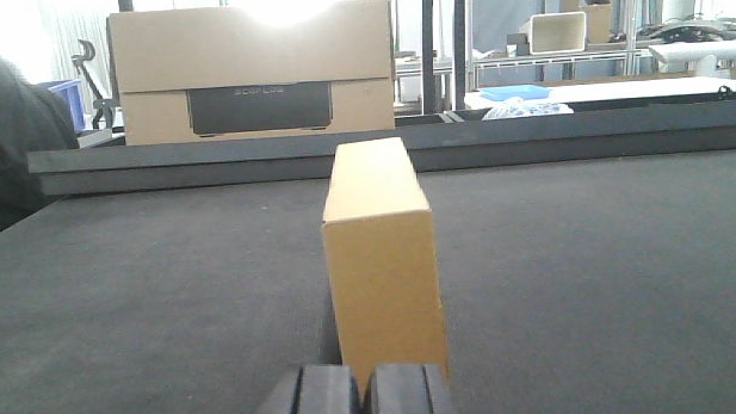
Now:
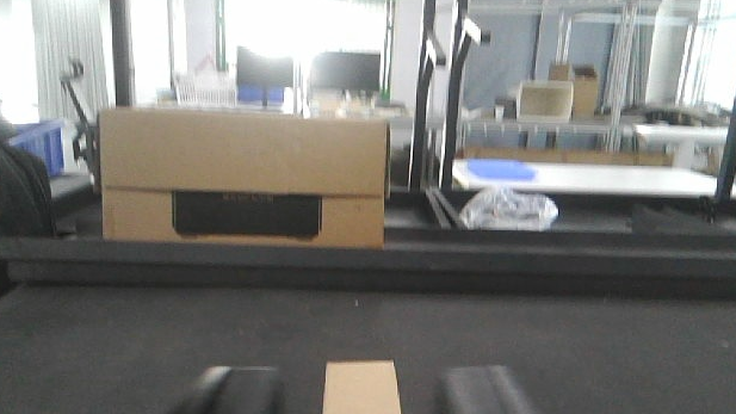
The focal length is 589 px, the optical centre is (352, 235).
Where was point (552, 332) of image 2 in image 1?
[568, 182]
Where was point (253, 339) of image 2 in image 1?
[275, 210]
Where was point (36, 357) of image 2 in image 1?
[74, 237]
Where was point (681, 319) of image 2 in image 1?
[698, 163]
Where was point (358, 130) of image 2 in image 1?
[359, 9]
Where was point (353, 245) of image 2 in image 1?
[366, 130]
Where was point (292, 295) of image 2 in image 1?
[311, 181]
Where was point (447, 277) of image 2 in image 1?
[461, 152]
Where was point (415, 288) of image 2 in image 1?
[430, 166]
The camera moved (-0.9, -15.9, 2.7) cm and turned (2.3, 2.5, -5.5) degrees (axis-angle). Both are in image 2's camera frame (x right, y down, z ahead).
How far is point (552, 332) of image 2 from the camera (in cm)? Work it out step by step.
Match in image 1: (568, 182)
Lens distortion: small
Without the rotation = (568, 182) rotated by (-2.3, -2.5, 5.5) degrees = (542, 226)
Shift in y = 226 - 332 = -106 px
Pixels from centre = 226 - 235 = -9 px
Depth = (focal length × move down - pixels from centre × move ahead) / shift = (589 × (-15.9) - (-9) × 2.7) / (-106) = (-9365.1 - (-24.3)) / (-106) = -9340.8 / (-106) = 88.1 cm
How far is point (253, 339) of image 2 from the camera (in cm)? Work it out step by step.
Match in image 1: (275, 210)
Lens distortion: small
Without the rotation = (275, 210) rotated by (-2.3, -2.5, 5.5) degrees = (250, 225)
Shift in y = 225 - 339 = -114 px
Pixels from centre = 225 - 235 = -10 px
Depth = (focal length × move down - pixels from centre × move ahead) / shift = (589 × (-15.9) - (-10) × 2.7) / (-114) = (-9365.1 - (-27)) / (-114) = -9338.1 / (-114) = 81.9 cm
